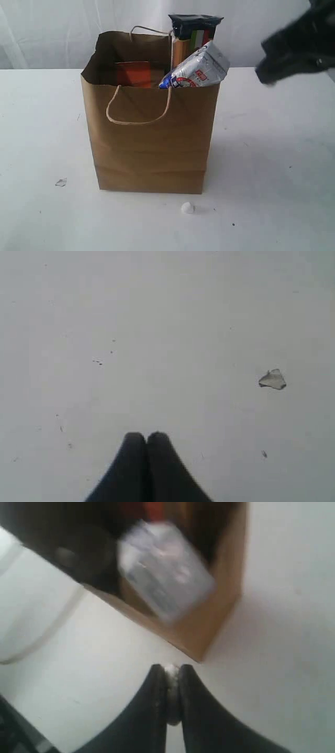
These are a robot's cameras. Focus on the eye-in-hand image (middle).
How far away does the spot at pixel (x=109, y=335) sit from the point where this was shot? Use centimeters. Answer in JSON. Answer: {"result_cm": 34.7}
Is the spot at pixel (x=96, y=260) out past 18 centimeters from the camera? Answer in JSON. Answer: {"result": true}
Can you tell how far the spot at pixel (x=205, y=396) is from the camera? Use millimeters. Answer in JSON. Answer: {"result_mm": 302}
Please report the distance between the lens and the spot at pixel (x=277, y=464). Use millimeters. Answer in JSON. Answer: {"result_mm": 264}
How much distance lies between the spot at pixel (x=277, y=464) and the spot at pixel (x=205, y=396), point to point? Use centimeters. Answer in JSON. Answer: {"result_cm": 7.1}
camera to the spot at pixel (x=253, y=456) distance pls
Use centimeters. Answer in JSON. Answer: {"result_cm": 26.7}
